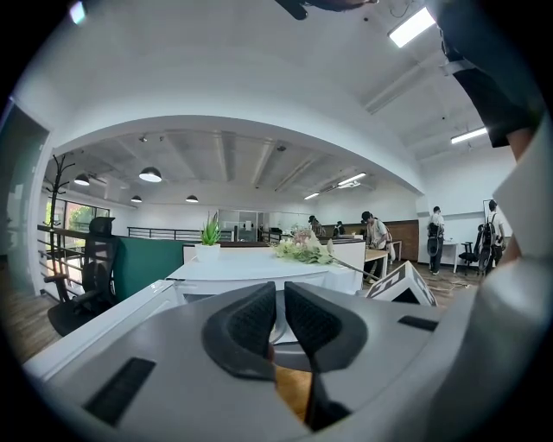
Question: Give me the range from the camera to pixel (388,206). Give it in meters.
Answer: 3.738 m

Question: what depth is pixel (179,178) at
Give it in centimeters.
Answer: 454.4 cm

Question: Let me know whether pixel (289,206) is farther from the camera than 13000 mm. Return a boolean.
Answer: false

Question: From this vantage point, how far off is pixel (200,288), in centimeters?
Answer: 21.1 cm

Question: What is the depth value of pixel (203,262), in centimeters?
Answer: 29.8 cm

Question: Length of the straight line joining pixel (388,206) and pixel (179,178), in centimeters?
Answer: 807.4 cm

